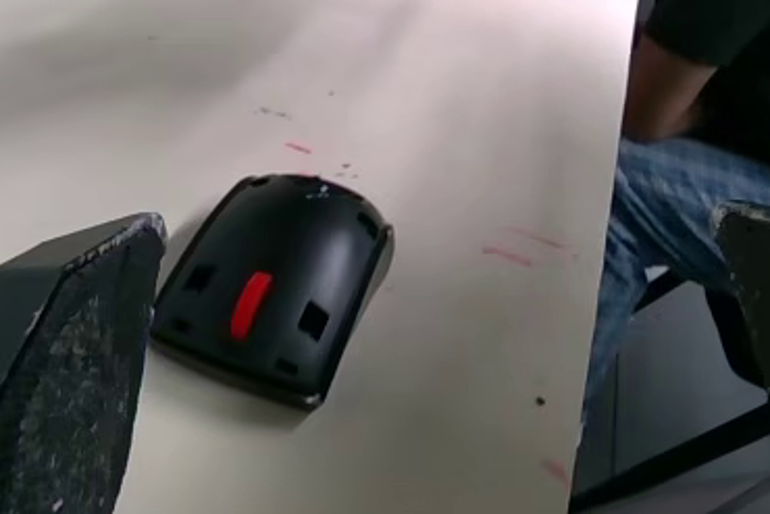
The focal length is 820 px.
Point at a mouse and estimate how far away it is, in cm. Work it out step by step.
Location: (269, 290)
Edge pixels: (192, 241), (357, 320)
Apparent size = √((357 − 192)² + (320 − 241)²) = 183 px
True size ≈ 5.4 cm
Distance from the camera = focal length × true size ÷ apparent size = 820 × 5.4 ÷ 183 = 24.2 cm
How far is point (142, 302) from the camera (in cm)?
9.6
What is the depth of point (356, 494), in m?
0.209
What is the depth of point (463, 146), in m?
0.376
